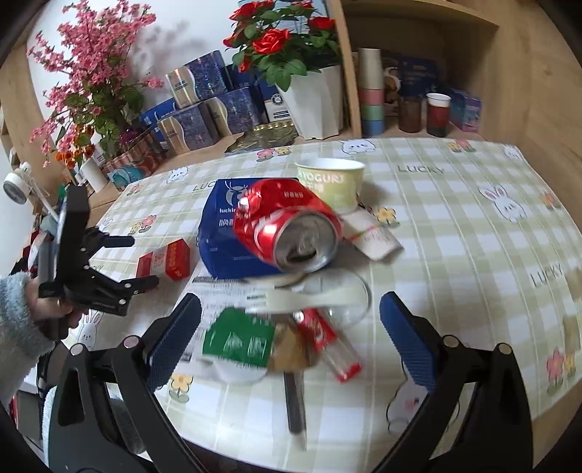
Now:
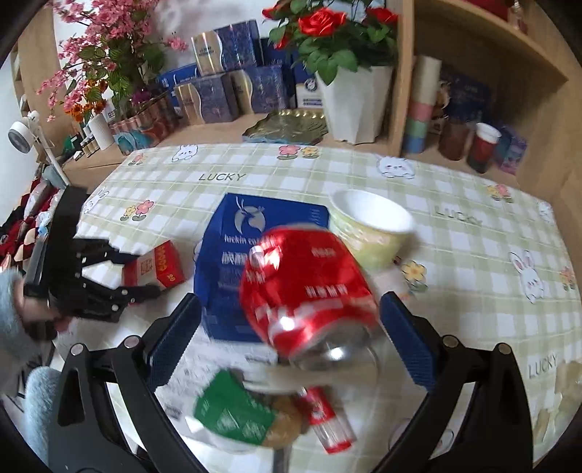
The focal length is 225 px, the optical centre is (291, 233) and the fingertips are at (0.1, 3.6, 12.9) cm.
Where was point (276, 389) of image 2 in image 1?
[274, 309]
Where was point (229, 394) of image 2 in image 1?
[233, 319]
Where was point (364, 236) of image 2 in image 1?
[323, 178]
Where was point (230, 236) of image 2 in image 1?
[224, 209]
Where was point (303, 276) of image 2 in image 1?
[275, 197]
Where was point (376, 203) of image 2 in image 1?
[335, 162]
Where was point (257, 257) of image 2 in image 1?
[243, 204]
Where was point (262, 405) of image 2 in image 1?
[262, 320]
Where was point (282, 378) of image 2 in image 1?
[279, 300]
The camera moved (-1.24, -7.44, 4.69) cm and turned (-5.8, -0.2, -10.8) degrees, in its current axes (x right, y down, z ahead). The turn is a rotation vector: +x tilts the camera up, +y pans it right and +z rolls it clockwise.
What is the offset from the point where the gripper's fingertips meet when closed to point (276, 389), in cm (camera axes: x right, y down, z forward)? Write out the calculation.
In image 1: (274, 309)
Lens distortion: too large to triangulate
Depth by eye ≈ 13.8 cm
Right of the camera ≈ -1.1 cm
Down from the camera ≈ 11.6 cm
From the fingertips = (right, down, depth) - fingertips = (-1.1, 11.6, 13.8) - (0.1, 3.6, 12.9) = (-1.2, 8.0, 0.9) cm
Between the fingers? no
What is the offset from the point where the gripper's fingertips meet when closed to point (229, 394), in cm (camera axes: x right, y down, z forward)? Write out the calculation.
In image 1: (233, 319)
Lens distortion: too large to triangulate
Depth by eye ≈ 12.9 cm
Right of the camera ≈ -4.5 cm
Down from the camera ≈ 11.8 cm
From the fingertips = (right, down, depth) - fingertips = (-4.5, 11.8, 12.9) - (0.1, 3.6, 12.9) = (-4.6, 8.2, 0.0) cm
Between the fingers? no
